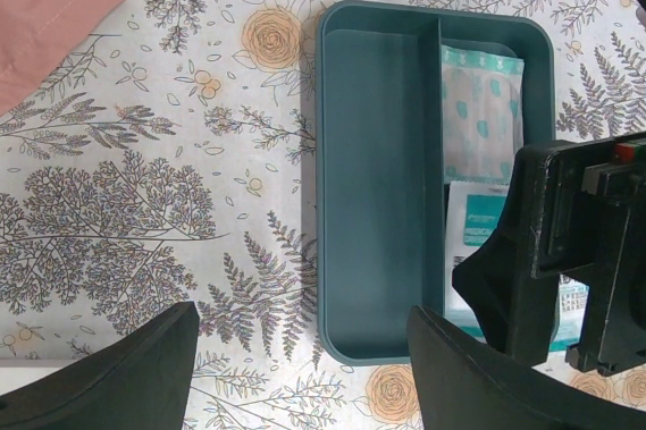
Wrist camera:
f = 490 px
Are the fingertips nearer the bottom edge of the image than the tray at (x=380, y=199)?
Yes.
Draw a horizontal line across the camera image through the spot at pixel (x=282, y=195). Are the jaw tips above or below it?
Below.
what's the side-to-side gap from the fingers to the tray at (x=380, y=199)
Right by 0.047 meters.
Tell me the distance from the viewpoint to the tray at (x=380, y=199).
0.315 meters.
